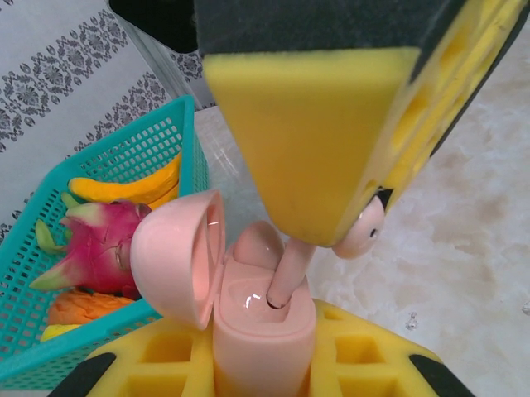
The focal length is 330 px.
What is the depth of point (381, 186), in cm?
7.1
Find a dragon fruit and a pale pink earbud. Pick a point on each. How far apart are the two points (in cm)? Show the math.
Dragon fruit: at (99, 240), depth ≈ 31.7 cm
Pale pink earbud: at (362, 227), depth ≈ 6.7 cm
Offset across the image ≈ 18.1 cm
Depth offset = 31.7 - 6.7 = 25.0 cm
Straight-line distance = √(offset across the image² + depth offset²) = √(18.1² + 25.0²) = 30.9 cm
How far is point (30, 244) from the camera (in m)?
0.404
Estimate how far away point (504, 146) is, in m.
0.299
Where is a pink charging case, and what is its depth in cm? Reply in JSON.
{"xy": [265, 322], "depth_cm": 5.9}
